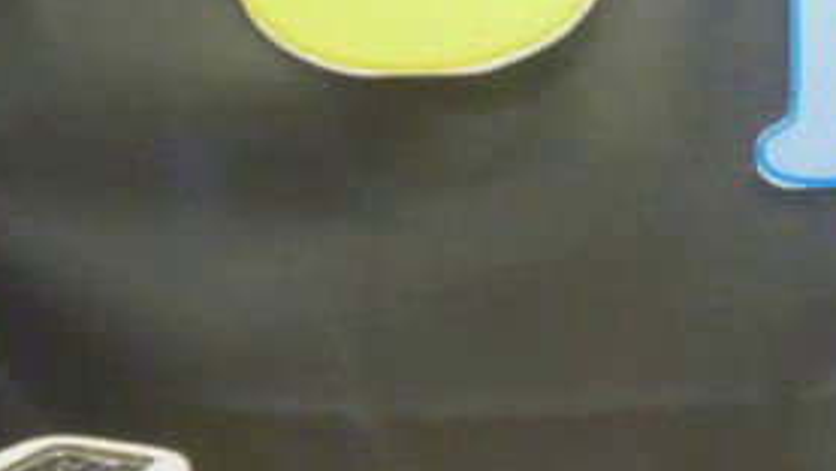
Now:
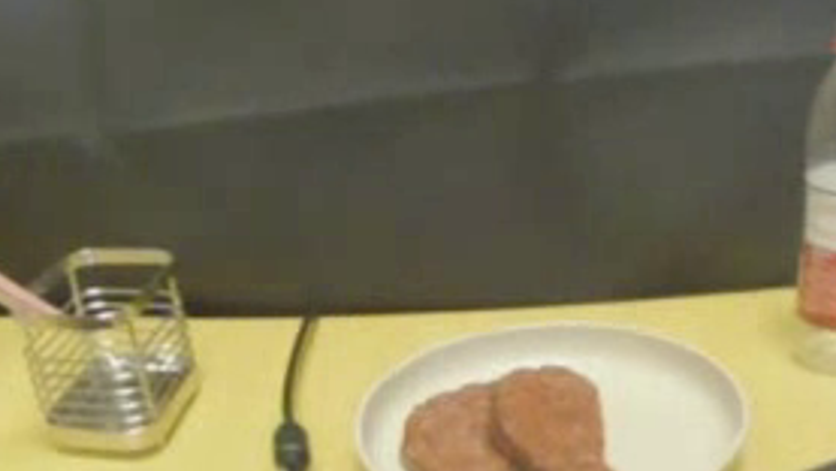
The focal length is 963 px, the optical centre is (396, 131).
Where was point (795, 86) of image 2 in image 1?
out of view
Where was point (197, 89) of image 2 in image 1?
[477, 380]
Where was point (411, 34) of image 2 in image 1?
[684, 348]
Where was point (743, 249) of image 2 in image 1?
out of view
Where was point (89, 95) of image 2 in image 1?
[369, 374]
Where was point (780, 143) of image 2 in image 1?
out of view
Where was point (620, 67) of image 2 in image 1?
out of view
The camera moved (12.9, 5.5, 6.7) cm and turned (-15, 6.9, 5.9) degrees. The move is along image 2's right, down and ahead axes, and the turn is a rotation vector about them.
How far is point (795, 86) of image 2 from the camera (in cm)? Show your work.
Same point in image 1: out of view, so can't triangulate
Depth by eye ≈ 63.8 cm
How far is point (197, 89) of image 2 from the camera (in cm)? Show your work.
Same point in image 1: (477, 380)
Lens distortion: too large to triangulate
Depth by eye ≈ 68.2 cm
